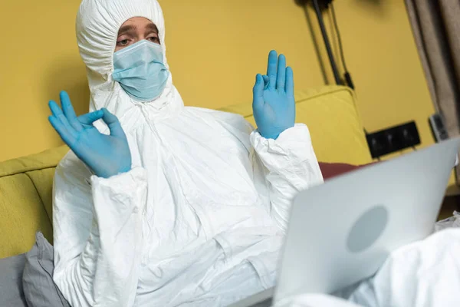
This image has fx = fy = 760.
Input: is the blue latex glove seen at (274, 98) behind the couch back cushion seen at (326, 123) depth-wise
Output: nope
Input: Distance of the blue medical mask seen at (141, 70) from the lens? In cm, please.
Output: About 165.5 cm.
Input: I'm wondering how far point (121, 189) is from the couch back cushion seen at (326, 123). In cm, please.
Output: Just about 80.1 cm.
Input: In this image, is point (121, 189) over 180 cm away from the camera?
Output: nope
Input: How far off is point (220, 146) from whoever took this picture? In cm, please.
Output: About 167.9 cm from the camera.
